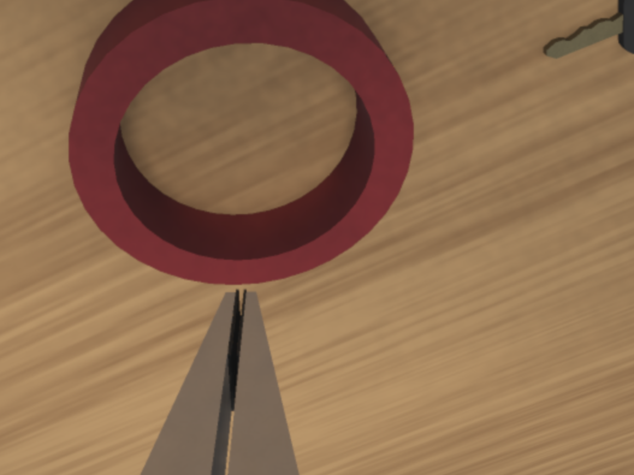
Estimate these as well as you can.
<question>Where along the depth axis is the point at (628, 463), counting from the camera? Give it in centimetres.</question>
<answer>Seen from the camera, the point at (628, 463) lies at a depth of 43.0 centimeters.</answer>
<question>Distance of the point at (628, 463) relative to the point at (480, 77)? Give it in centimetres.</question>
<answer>distance from the point at (480, 77) to the point at (628, 463) is roughly 35.5 centimeters</answer>
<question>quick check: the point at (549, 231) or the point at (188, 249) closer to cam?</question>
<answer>In this photo, of the point at (549, 231) and the point at (188, 249), the one closer to the camera is the point at (188, 249).</answer>
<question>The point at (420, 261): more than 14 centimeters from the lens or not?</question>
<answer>yes</answer>
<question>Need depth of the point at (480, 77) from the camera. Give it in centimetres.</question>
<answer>Measured from the camera, the point at (480, 77) is 19.6 centimeters away.</answer>
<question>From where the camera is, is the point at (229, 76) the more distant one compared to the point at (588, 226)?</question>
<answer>no</answer>
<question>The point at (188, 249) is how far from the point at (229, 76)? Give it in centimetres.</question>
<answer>Measured in 3D, the distance from the point at (229, 76) to the point at (188, 249) is 5.7 centimeters.</answer>
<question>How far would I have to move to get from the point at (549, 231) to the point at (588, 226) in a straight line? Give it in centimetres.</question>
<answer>The 3D distance between the point at (549, 231) and the point at (588, 226) comes to 1.8 centimeters.</answer>
